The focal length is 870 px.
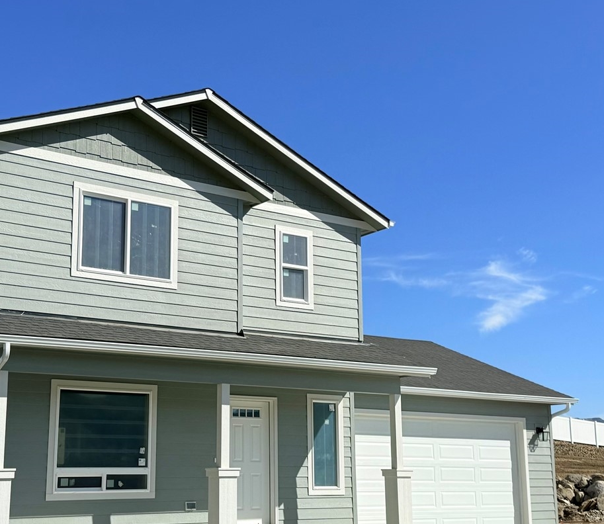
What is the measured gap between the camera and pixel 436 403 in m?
18.4

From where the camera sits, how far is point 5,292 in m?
12.0

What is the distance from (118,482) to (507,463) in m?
10.0

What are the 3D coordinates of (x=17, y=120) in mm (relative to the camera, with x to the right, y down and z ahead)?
(-4048, -2010, 12157)

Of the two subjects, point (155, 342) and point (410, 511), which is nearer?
point (155, 342)

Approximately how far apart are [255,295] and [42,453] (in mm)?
4696

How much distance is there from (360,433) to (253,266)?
430 cm

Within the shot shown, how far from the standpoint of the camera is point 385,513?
1638 cm

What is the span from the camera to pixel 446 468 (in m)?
18.4

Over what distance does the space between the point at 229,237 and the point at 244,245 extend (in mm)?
533

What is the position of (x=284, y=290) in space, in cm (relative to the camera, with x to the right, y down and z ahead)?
(-31, 51, 1564)

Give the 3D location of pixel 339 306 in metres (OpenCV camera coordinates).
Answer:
(0.67, 0.82, 16.28)

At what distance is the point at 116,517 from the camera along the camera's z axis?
1238cm

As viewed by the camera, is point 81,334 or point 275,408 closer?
point 81,334

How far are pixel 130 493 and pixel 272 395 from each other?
306 centimetres

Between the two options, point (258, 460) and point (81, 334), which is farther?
point (258, 460)

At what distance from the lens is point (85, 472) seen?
12.2 meters

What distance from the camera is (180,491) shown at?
43.0ft

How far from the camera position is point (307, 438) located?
49.1 feet

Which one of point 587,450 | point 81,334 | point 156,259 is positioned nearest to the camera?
point 81,334

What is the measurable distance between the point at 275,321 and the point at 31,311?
4602 millimetres

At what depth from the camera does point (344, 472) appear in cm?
1535

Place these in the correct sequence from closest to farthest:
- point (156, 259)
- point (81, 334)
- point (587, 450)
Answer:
point (81, 334) → point (156, 259) → point (587, 450)
